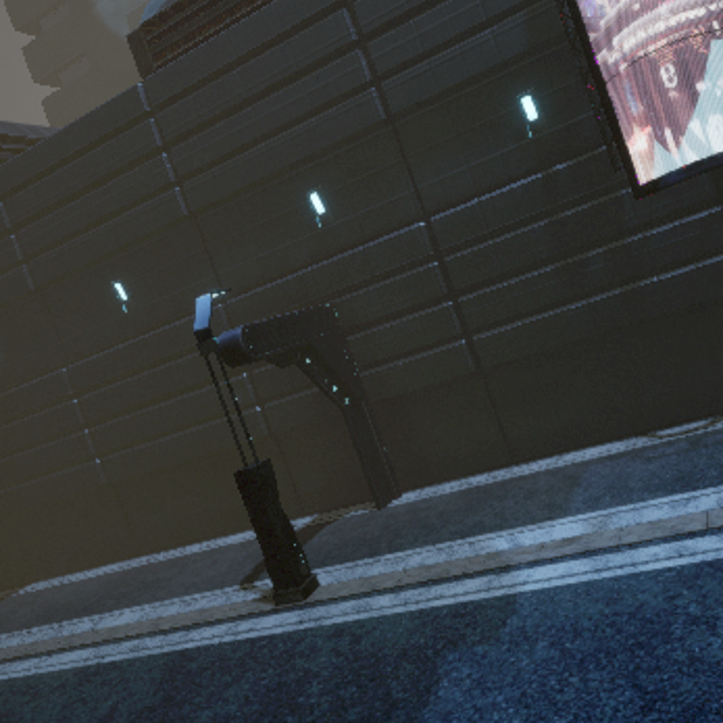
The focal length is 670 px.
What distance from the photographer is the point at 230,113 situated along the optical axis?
54.3ft

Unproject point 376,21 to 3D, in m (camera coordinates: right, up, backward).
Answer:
(0.37, 7.46, -14.17)

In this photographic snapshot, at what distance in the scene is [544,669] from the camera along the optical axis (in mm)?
7264

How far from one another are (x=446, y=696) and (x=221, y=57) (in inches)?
574

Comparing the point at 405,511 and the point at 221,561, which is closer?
the point at 405,511

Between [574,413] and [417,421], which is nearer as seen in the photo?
[574,413]

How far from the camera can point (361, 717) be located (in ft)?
26.1

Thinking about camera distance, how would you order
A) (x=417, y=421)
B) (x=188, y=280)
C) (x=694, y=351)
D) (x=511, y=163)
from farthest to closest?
(x=188, y=280) > (x=417, y=421) > (x=511, y=163) > (x=694, y=351)

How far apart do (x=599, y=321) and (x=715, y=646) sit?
26.2 feet

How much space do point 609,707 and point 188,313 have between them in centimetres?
1502

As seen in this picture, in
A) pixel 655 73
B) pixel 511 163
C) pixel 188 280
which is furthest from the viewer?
pixel 188 280

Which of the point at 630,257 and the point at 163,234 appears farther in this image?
the point at 163,234

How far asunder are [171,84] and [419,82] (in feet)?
21.9

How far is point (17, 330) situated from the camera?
2162 centimetres

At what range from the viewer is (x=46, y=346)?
21209 millimetres

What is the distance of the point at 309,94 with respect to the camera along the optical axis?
15293 millimetres

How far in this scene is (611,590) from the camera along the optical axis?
820cm

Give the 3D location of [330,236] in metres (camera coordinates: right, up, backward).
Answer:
(-0.65, 3.04, -16.07)

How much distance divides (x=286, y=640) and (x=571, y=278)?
8.51m

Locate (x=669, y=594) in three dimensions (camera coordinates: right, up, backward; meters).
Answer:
(3.63, -2.71, -7.56)

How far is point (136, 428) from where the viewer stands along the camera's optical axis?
1995cm

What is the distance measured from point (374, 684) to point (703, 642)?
3.96 metres

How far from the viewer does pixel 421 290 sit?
1503 cm
